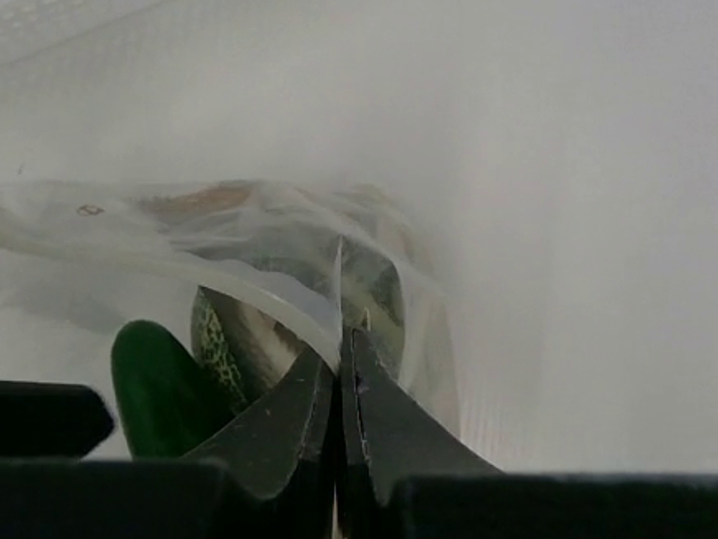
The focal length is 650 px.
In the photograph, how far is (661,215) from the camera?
1.363ft

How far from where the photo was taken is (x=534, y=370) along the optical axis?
1.263ft

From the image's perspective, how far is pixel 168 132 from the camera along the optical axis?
0.384 meters

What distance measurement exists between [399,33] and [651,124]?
0.587 ft

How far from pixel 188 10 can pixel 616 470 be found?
0.382 metres

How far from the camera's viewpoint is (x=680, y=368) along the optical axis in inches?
15.61

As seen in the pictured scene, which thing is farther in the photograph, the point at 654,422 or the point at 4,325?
the point at 654,422

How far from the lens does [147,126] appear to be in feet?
1.256

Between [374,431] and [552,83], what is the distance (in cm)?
38.6

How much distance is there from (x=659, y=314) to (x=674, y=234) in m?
0.054

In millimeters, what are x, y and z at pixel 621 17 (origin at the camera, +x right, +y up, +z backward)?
(182, 175, -442)

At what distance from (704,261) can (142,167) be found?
13.99 inches

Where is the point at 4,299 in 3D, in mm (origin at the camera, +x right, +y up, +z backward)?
(-199, -17, -358)

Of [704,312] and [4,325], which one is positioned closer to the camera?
[4,325]

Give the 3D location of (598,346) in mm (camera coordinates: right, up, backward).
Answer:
(145, -47, -393)

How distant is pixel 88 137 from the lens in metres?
0.377

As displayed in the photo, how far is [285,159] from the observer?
39.1 cm

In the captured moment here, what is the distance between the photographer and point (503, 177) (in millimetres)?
407

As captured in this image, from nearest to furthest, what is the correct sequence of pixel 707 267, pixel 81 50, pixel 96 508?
pixel 96 508
pixel 81 50
pixel 707 267

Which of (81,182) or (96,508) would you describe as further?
(81,182)

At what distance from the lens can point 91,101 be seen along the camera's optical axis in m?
0.381

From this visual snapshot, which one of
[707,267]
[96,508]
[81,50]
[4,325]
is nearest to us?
[96,508]

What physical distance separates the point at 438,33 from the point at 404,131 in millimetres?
74
